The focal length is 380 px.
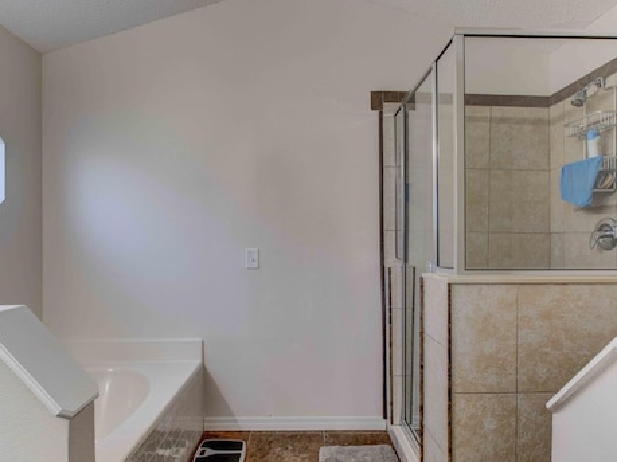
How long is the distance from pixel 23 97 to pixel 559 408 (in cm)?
295

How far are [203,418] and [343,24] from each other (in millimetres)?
2578

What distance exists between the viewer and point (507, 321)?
143cm

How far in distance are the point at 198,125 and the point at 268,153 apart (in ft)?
1.53

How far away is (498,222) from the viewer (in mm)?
1678

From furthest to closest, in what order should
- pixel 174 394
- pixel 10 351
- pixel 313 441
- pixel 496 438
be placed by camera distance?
pixel 313 441, pixel 174 394, pixel 496 438, pixel 10 351

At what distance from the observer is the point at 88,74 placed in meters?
2.37

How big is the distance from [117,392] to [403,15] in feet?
9.32

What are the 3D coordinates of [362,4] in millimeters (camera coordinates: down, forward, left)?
(-1386, 2408, -326)

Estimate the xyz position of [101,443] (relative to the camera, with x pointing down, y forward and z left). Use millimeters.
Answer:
(801, 1385, 778)

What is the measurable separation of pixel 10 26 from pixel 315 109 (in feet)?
5.68

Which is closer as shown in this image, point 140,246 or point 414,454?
point 414,454

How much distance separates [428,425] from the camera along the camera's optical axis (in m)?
1.65

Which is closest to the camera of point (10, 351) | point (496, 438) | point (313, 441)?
point (10, 351)

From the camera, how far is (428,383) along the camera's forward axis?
166cm

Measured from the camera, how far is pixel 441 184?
1.65 m

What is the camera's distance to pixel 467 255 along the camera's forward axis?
150cm

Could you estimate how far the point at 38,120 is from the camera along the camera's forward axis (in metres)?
2.32

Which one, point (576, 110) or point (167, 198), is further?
point (167, 198)

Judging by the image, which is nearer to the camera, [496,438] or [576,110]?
[496,438]

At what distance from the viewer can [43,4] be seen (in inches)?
78.4

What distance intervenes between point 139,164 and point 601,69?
246cm

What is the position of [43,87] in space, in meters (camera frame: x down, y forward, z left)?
(-0.88, 2.36, 1.64)
